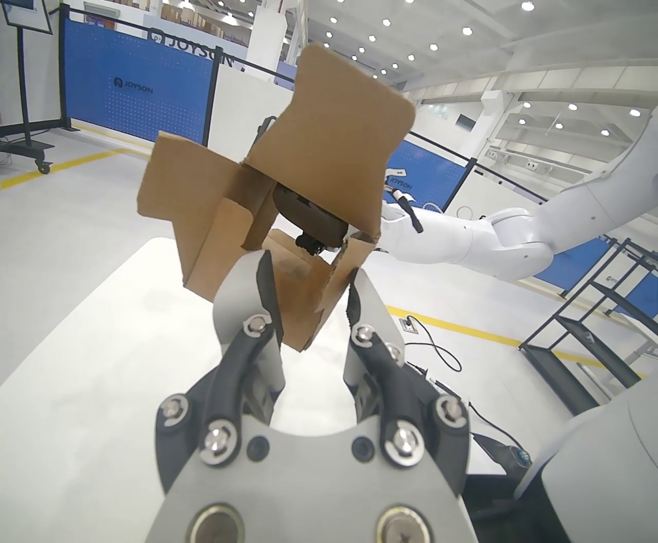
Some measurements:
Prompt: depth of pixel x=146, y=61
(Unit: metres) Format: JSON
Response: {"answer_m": 2.18}

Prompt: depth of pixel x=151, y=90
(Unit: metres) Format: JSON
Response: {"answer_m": 2.33}

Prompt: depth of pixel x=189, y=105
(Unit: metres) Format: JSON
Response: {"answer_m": 2.43}

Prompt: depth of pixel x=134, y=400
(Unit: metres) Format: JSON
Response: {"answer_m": 0.28}

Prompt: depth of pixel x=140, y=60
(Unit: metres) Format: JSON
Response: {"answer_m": 2.17}

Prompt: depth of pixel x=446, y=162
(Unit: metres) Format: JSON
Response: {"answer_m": 2.71}

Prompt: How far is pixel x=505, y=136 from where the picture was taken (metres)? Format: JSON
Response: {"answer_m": 4.78}

